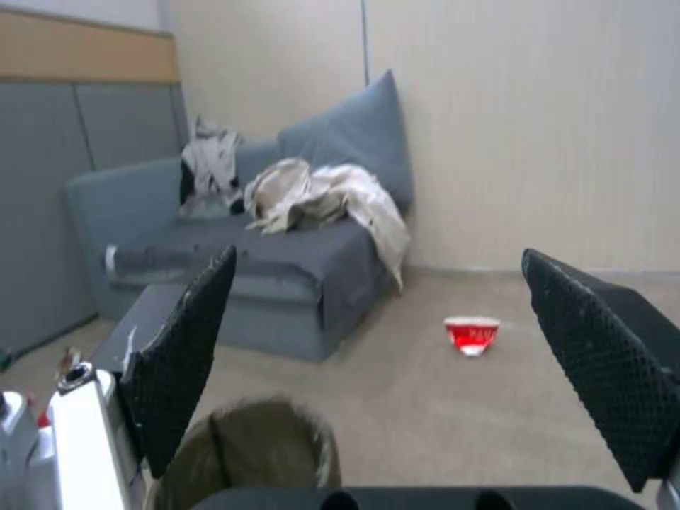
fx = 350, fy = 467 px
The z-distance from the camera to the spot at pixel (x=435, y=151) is 1.52 m.
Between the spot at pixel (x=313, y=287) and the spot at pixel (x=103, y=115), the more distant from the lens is the spot at pixel (x=103, y=115).
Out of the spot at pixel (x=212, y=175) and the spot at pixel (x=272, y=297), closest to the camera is the spot at pixel (x=272, y=297).
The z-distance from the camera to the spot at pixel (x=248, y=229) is 1.45 m.
